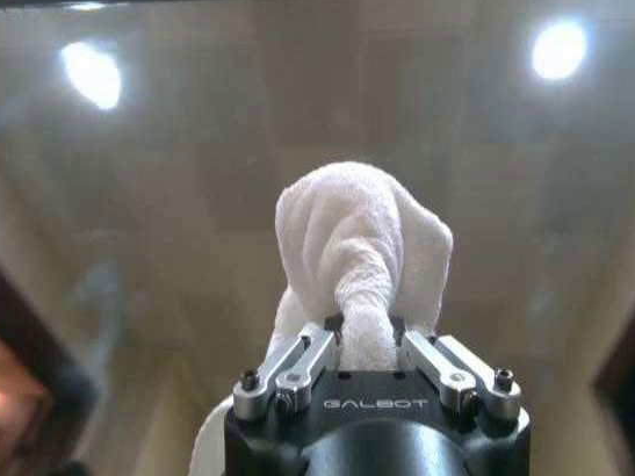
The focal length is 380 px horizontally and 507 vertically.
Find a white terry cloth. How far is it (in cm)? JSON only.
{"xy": [365, 253], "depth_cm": 19.2}
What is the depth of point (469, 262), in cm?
131.6
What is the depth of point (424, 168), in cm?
113.5
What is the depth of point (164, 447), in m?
1.668
